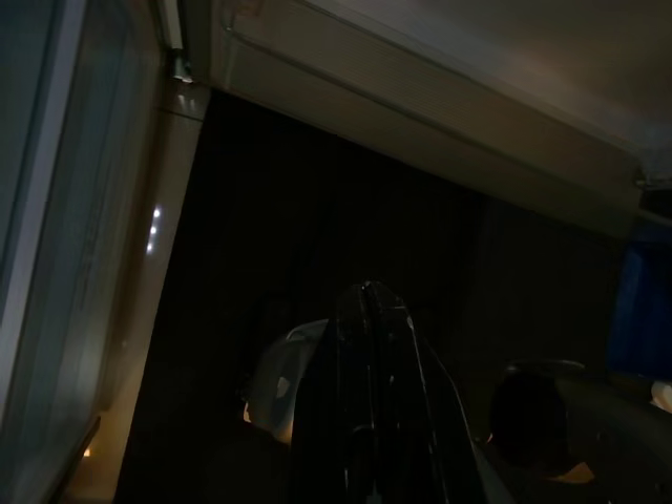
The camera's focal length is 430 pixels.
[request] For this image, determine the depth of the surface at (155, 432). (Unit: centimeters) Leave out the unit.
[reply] 64.4
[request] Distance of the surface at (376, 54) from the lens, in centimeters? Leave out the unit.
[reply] 39.4
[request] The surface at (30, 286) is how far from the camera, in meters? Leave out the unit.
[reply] 0.264
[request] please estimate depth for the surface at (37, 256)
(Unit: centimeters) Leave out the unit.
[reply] 26.5
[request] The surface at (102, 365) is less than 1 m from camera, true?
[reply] yes
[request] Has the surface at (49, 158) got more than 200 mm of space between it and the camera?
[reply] yes
